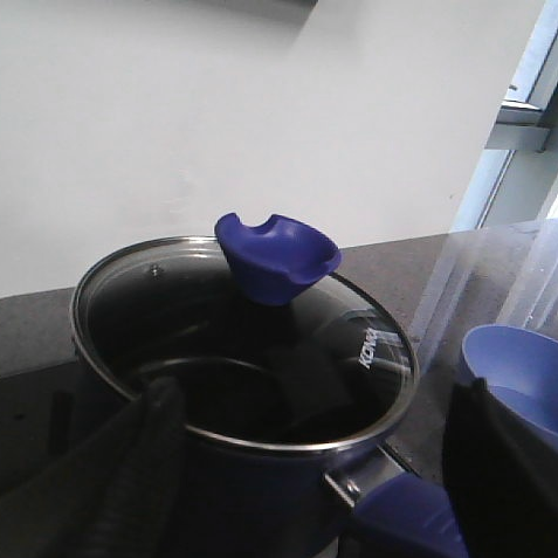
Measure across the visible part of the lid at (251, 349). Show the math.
True size: about 16.2 cm
Opposite edges: (74, 297), (411, 397)
Size in the image = sqrt((411 - 74)^2 + (397 - 297)^2) = 352 px
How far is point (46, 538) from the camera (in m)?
0.062
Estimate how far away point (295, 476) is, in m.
0.229
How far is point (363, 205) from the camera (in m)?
0.738
